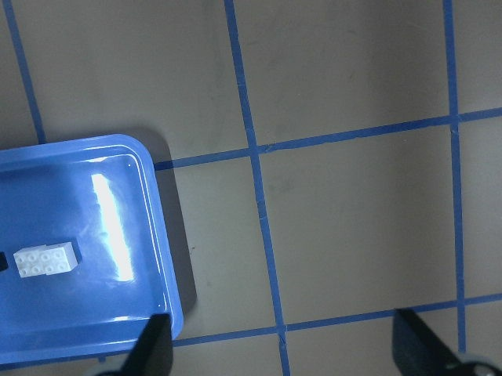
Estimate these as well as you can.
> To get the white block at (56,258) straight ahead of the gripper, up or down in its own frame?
To aim directly at the white block at (56,258), the end effector must shift, in its own frame, down.
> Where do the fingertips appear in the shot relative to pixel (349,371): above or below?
In the shot, the fingertips are above pixel (349,371).
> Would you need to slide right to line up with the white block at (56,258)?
no
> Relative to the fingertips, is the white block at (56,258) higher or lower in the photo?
In the photo, the white block at (56,258) appears higher than the fingertips.
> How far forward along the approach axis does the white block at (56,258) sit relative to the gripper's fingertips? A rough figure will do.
Ignoring sideways offset, the white block at (56,258) is ahead of the fingertips along the approach axis by 0.28 m.
